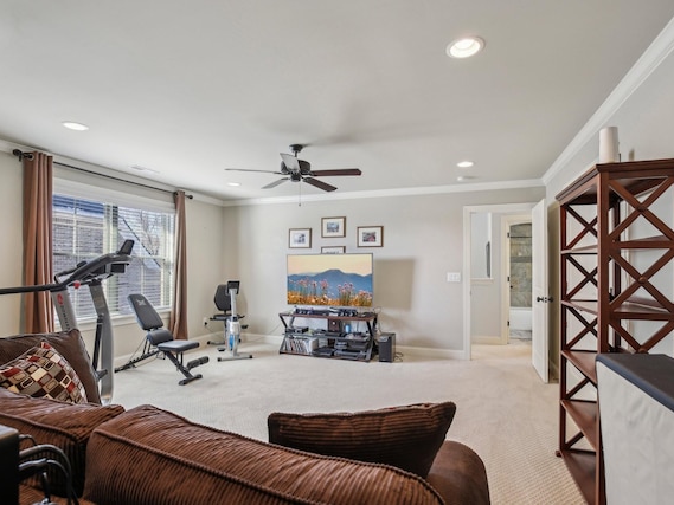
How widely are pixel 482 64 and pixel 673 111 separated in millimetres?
934

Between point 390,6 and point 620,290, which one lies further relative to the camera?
point 620,290

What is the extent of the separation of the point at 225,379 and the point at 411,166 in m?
3.14

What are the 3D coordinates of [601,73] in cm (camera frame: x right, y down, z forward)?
(151, -102, 202)

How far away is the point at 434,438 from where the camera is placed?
89cm

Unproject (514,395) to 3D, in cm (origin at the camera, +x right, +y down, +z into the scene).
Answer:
(171, 138, 339)

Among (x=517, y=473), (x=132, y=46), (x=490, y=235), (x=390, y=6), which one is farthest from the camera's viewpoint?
(x=490, y=235)

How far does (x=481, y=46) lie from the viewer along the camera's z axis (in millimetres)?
1767

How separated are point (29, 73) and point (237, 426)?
271 cm

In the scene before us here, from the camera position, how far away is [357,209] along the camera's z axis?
5.37 m

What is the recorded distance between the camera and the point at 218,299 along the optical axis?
17.6 ft

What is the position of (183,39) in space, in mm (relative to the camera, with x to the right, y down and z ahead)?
(-762, -1056, 1743)

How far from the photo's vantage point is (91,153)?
11.8 ft

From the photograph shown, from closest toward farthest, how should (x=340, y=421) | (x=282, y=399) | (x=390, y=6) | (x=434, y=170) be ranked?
1. (x=340, y=421)
2. (x=390, y=6)
3. (x=282, y=399)
4. (x=434, y=170)

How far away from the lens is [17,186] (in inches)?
132

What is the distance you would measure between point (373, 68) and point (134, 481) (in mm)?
2061

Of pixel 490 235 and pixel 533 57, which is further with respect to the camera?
pixel 490 235

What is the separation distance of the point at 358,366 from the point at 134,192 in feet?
12.0

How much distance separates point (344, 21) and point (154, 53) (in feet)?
3.36

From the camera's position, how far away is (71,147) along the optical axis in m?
3.40

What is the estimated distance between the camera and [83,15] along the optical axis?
5.18 ft

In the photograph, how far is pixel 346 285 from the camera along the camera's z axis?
16.4 feet

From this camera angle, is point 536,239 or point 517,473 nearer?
point 517,473
